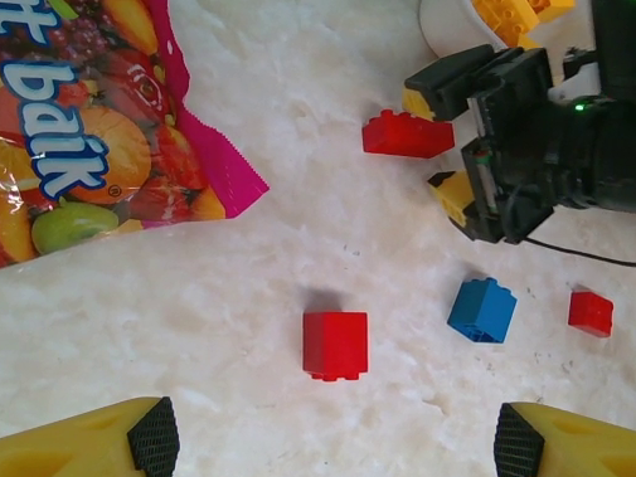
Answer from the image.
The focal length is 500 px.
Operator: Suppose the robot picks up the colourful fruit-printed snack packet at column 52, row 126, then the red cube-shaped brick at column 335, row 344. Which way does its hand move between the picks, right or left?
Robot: right
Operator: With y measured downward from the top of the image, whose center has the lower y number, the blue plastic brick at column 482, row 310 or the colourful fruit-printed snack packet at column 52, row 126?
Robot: the colourful fruit-printed snack packet
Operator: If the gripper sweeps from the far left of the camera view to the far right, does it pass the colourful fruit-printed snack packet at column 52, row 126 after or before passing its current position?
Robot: before
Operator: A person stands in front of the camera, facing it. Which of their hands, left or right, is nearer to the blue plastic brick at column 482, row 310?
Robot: left
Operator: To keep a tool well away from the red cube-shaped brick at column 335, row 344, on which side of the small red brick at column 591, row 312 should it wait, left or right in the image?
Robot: right
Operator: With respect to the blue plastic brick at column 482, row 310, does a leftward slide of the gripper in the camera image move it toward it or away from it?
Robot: away from it
